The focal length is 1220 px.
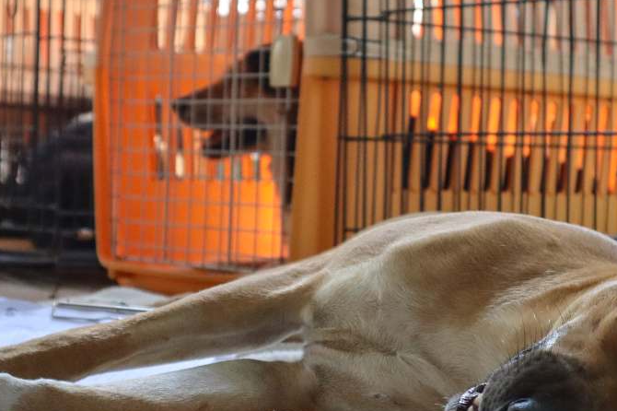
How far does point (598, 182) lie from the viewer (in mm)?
3778

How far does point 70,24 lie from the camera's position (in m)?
5.34

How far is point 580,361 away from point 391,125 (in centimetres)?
202

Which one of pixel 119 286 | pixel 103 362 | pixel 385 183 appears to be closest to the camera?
pixel 103 362

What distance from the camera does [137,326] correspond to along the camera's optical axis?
6.32 feet

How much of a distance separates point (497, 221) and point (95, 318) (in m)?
1.43

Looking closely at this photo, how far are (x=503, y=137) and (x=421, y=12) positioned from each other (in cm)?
44

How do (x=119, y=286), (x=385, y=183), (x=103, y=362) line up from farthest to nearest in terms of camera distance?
(x=119, y=286) → (x=385, y=183) → (x=103, y=362)

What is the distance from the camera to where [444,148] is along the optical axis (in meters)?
3.54

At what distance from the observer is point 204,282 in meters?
3.65

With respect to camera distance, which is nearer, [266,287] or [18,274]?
[266,287]

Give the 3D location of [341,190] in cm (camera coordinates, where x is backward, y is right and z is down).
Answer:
(-337, 9, -4)

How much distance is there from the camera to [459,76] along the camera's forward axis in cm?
331

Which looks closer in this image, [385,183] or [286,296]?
[286,296]

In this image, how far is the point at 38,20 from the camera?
4.06 meters

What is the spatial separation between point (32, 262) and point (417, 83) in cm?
186

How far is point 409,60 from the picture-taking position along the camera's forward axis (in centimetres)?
341

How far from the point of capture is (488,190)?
361 cm

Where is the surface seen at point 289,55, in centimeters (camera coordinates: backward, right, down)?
(-341, -5, -42)

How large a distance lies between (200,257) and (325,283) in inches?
72.0

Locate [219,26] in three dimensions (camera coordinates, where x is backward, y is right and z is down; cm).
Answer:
(-381, -28, -56)

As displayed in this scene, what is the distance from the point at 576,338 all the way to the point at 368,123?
6.46 ft

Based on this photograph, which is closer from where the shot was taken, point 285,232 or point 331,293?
point 331,293
